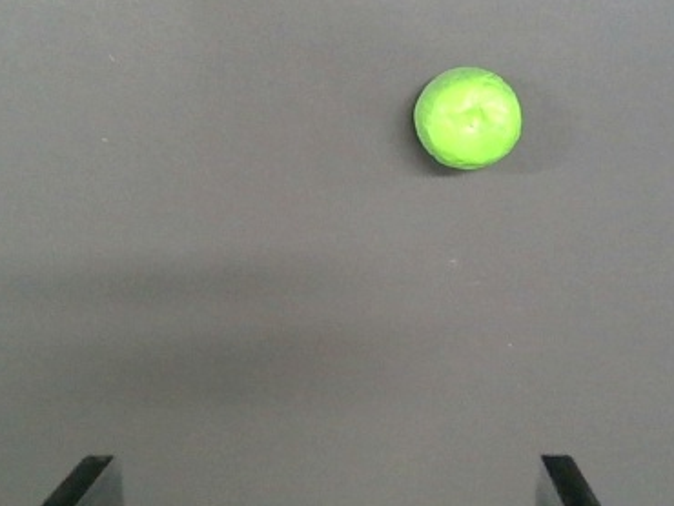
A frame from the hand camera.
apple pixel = (467, 119)
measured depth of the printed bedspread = Not in this picture
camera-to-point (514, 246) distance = 0.551 metres
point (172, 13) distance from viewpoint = 0.522 metres
